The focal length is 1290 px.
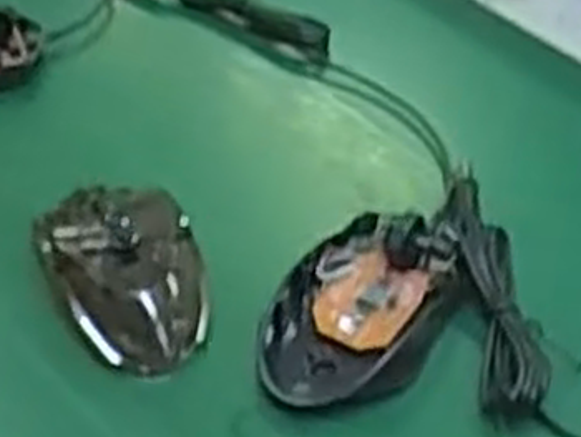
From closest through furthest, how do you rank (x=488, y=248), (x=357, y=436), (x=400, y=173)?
(x=357, y=436), (x=488, y=248), (x=400, y=173)

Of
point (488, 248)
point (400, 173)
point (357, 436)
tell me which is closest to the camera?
point (357, 436)

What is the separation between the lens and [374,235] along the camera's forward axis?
22.03 inches

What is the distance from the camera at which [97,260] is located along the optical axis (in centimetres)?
52.6

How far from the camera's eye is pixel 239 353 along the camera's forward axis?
0.518m

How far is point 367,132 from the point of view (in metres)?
0.640

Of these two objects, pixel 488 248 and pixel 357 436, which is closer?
pixel 357 436

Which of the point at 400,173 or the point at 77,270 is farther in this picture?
the point at 400,173

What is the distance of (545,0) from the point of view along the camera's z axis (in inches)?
28.26

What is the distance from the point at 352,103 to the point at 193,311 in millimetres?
179

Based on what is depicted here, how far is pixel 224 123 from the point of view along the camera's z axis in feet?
2.137

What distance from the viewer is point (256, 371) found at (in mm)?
511

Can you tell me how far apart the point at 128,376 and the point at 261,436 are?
6.3 cm

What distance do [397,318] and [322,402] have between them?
1.97 inches

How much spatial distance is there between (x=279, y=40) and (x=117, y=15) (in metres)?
0.089

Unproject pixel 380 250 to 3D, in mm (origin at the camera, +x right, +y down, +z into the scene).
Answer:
(39, 14, 549)

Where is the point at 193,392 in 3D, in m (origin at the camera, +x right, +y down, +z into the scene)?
(-0.038, 0.069, 0.508)

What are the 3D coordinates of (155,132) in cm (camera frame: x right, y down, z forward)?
(-6.7, -4.3, 64.9)

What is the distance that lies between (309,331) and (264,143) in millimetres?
148

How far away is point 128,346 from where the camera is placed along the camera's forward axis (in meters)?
0.514

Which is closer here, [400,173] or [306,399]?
[306,399]

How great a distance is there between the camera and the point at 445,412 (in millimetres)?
494

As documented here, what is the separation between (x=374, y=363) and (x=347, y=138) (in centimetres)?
16.0
